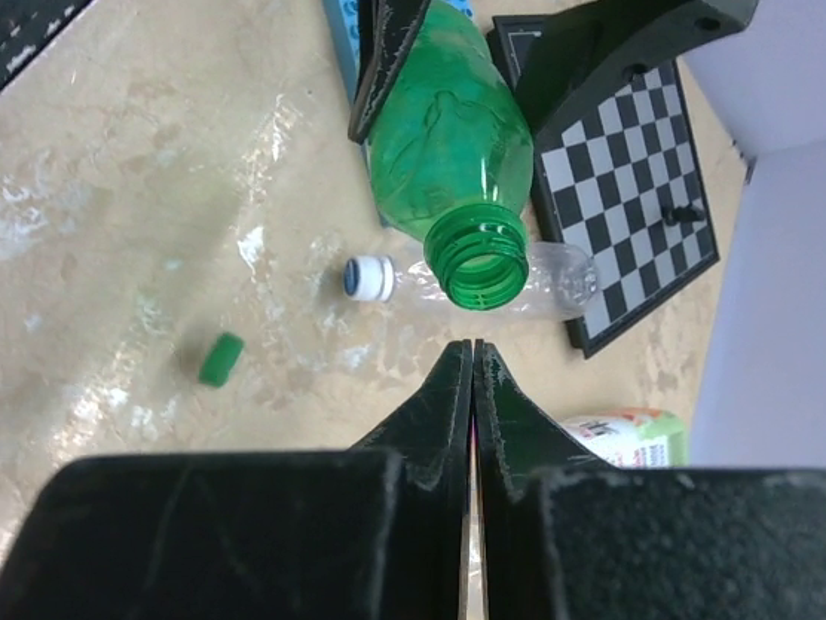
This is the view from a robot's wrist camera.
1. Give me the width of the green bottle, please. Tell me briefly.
About 57 mm across.
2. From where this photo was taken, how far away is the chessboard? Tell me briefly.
Looks like 590 mm.
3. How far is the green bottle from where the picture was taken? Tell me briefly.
187 mm.
